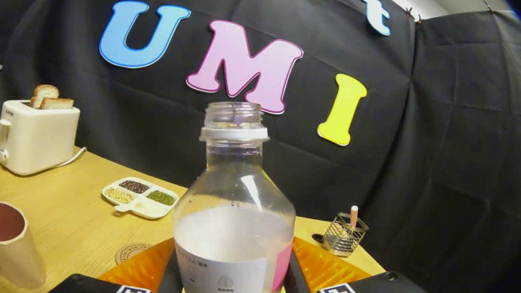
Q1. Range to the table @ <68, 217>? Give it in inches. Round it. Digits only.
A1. 10

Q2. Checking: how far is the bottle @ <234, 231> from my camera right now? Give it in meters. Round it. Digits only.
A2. 0.09

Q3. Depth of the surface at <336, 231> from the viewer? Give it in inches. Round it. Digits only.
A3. 18

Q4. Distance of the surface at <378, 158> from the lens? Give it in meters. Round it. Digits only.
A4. 0.84

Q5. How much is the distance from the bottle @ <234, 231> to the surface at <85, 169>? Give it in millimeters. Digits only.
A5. 567

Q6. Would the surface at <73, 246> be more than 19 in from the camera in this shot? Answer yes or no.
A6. No.

